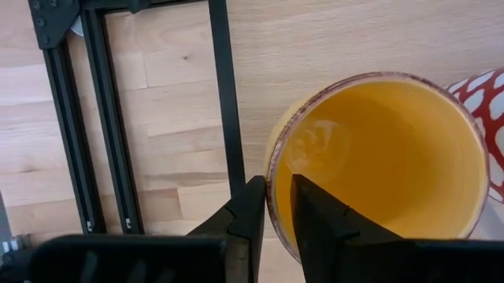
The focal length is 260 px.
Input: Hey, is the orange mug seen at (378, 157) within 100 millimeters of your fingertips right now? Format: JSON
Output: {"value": true}
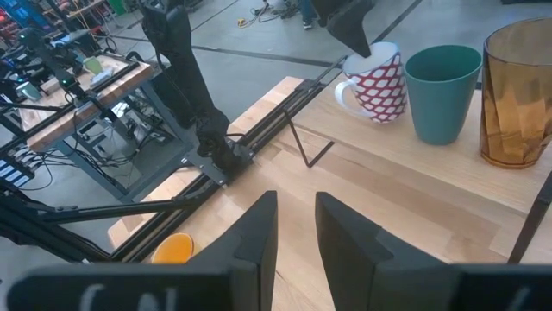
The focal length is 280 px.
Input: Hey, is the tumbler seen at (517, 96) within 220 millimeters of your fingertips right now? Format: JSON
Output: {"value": false}
